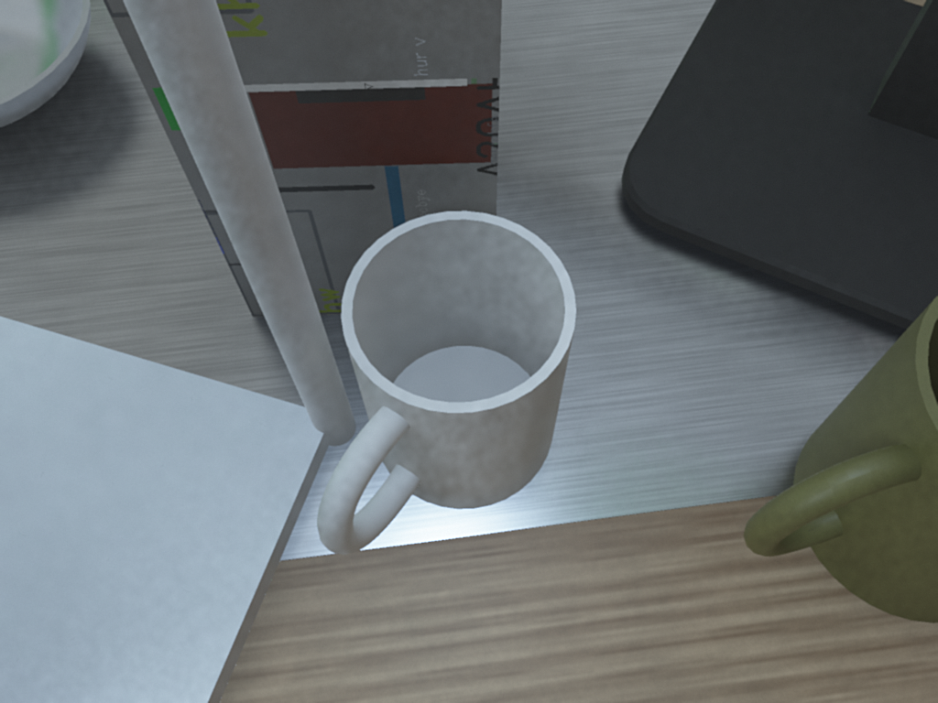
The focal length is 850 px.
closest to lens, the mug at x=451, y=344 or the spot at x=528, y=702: the spot at x=528, y=702
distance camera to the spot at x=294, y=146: 0.245 m
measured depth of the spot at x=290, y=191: 0.263 m
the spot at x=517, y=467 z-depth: 0.271 m
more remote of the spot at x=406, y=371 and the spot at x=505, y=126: the spot at x=505, y=126
